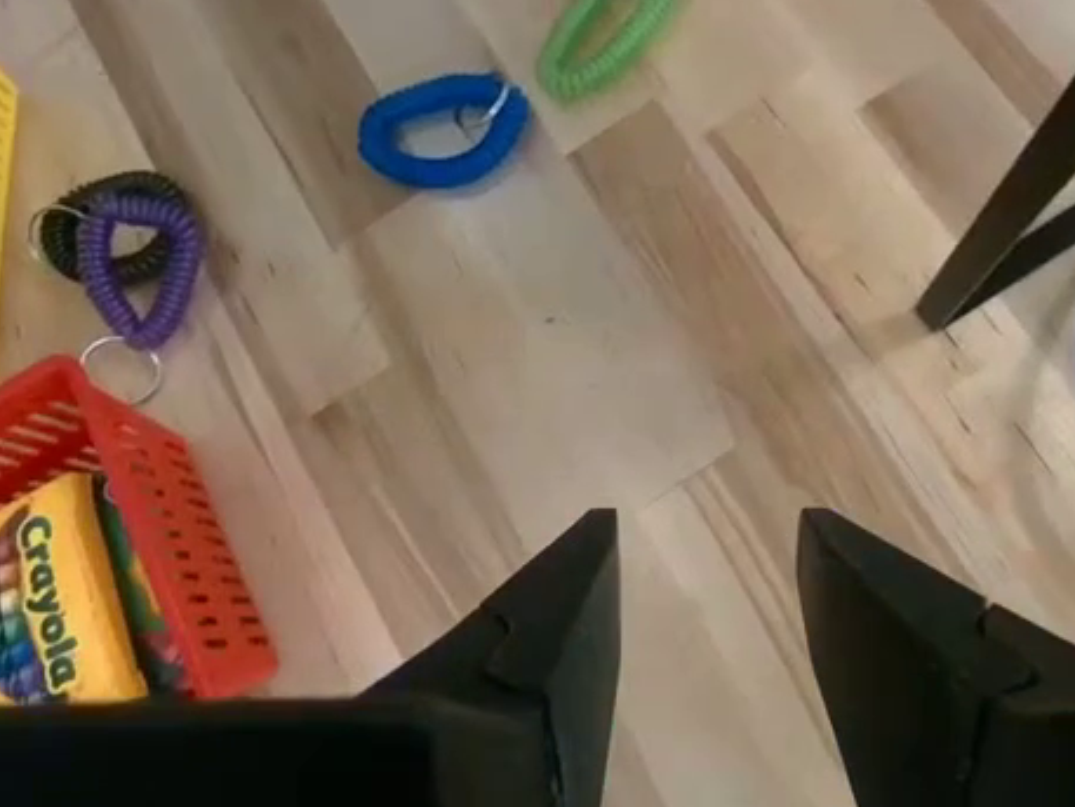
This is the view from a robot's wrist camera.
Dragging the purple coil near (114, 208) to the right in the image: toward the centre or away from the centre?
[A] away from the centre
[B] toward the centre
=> [B]
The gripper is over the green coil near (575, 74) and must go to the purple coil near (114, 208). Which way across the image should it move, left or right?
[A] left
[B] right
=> [A]
